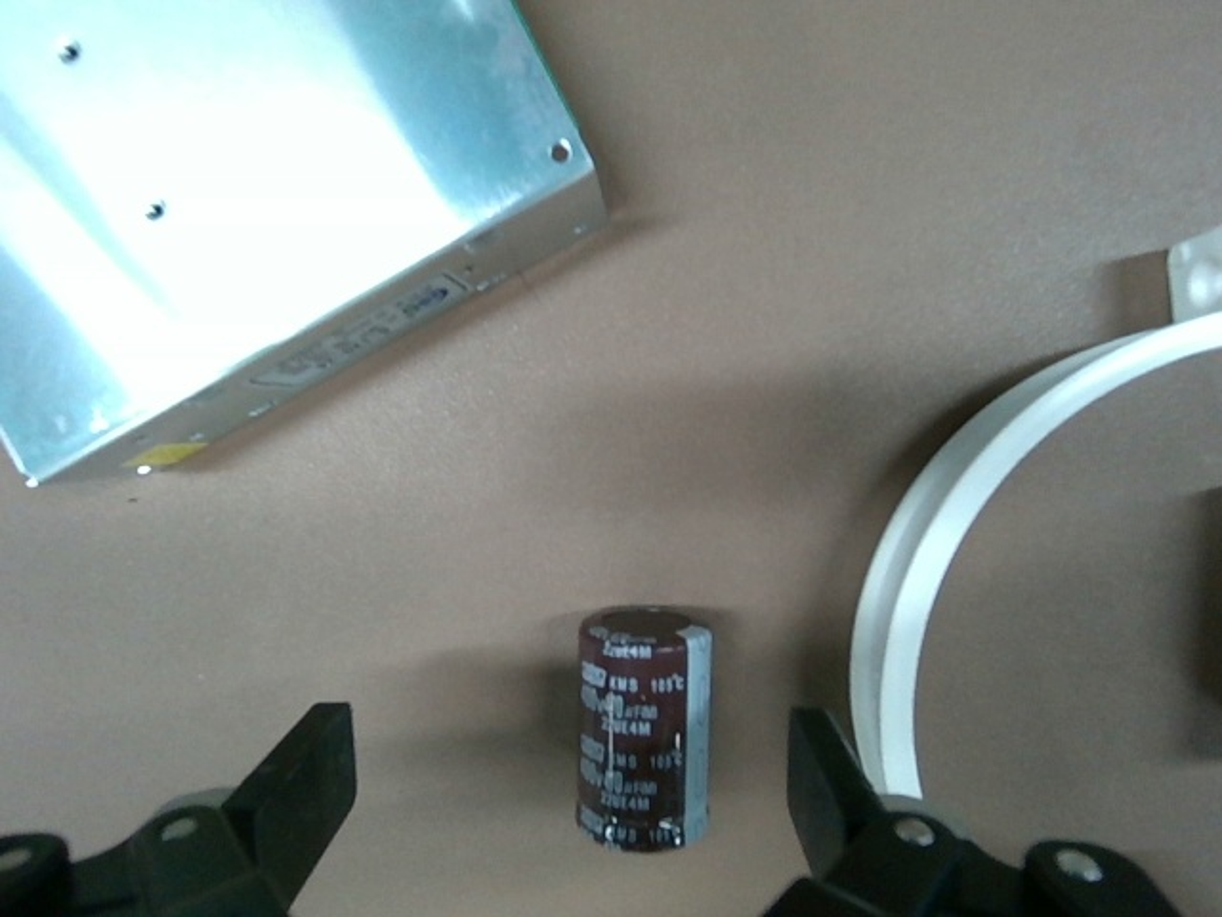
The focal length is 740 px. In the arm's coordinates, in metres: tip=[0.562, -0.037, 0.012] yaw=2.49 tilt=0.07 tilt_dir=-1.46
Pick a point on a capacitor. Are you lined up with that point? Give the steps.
Capacitor: pixel (646, 725)
Where the gripper would land: (570, 746)
Error right in the image ≈ 0.017 m
Error up in the image ≈ 0.008 m
Image right, in the arm's axes = (cos(yaw), sin(yaw)) = (cos(2.49), sin(2.49)) = (-0.795, 0.606)
Image up, in the arm's axes = (-sin(yaw), cos(yaw)) = (-0.606, -0.795)
Move = error right · image right + error up · image up = 0.017 · (-0.795, 0.606) + 0.008 · (-0.606, -0.795) = (-0.018, 0.004) m
Target = tip + move = (0.562, -0.037) + (-0.018, 0.004) = (0.544, -0.033) m
Distance to move = √((-0.018)² + 0.004²) = 0.018 m
Lined up (within 0.02 m)? 0.018 < 0.02, so yes
